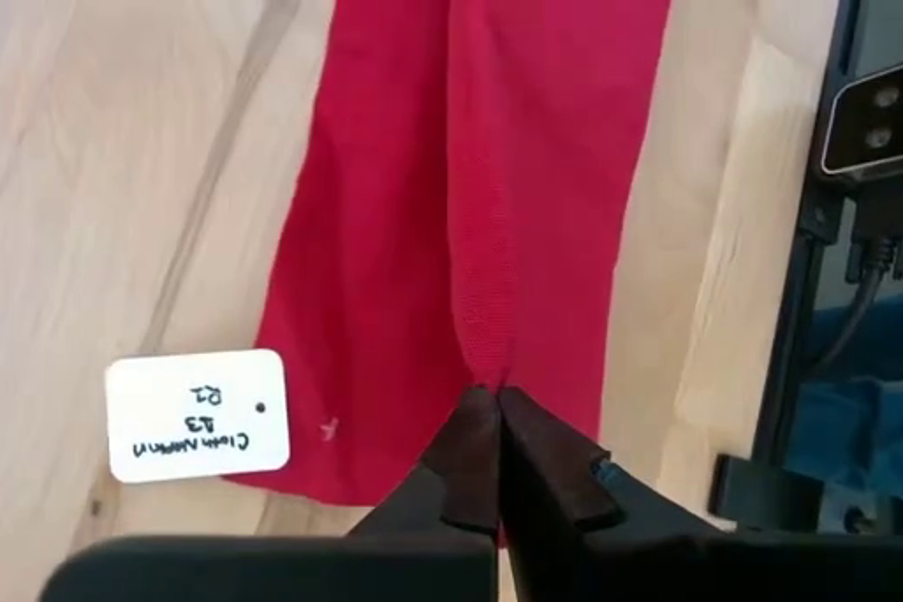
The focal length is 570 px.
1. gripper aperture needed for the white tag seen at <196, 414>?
roughly 5.0 centimetres
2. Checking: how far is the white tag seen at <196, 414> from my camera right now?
roughly 16.7 centimetres
